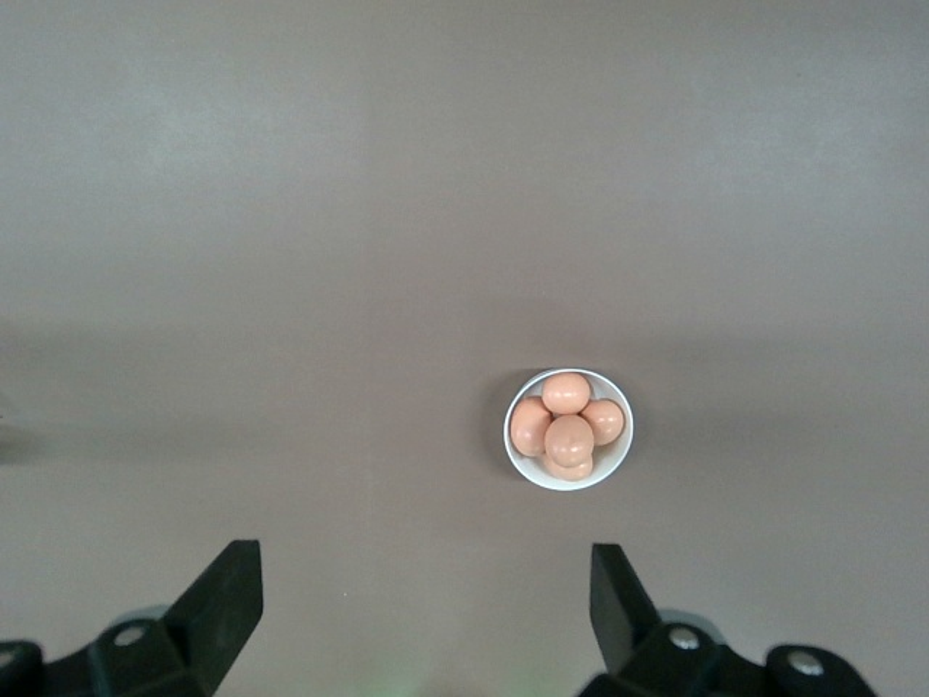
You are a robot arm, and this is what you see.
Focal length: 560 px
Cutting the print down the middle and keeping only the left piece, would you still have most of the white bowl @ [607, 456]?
no
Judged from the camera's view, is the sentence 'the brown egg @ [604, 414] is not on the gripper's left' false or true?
true
